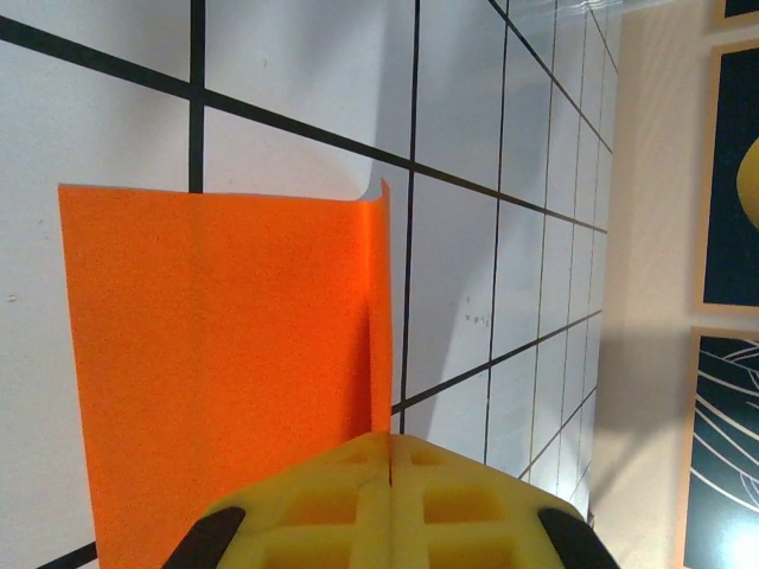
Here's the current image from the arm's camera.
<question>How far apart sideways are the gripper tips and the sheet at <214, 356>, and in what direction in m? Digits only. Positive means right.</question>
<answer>-0.042</answer>
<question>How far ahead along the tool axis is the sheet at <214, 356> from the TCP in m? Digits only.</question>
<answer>0.027</answer>
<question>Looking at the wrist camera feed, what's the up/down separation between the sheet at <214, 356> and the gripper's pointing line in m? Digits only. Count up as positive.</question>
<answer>0.006</answer>
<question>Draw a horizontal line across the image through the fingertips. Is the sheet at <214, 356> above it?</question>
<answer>yes</answer>
